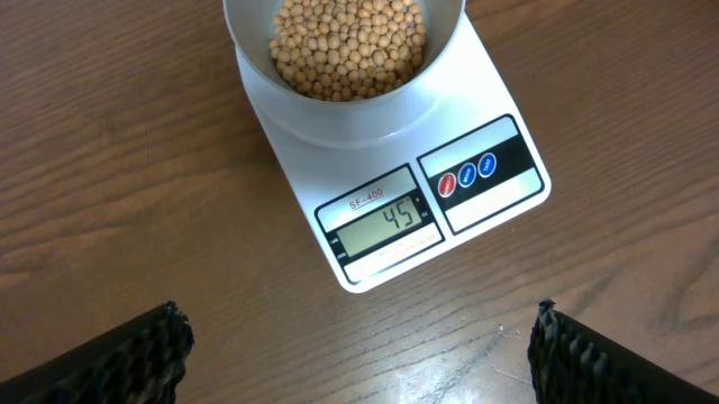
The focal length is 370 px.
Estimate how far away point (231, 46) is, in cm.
26.3
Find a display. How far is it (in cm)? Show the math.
Location: (396, 218)
Endpoints: (343, 245), (416, 209)
Span in pixels = sqrt((416 - 343)**2 + (245 - 209)**2) = 81 px
Actual span ~ 5.2 cm
Depth = focal length * actual span / span in pixels = 370 * 5.2 / 81 = 23.8 cm
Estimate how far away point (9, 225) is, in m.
0.256
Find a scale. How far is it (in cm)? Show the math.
Location: (416, 170)
Endpoints: (288, 178), (499, 77)
Span in pixels = sqrt((499 - 288)**2 + (178 - 77)**2) = 234 px
Actual span ~ 14.9 cm
Depth = focal length * actual span / span in pixels = 370 * 14.9 / 234 = 23.6 cm
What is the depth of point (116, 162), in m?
0.258
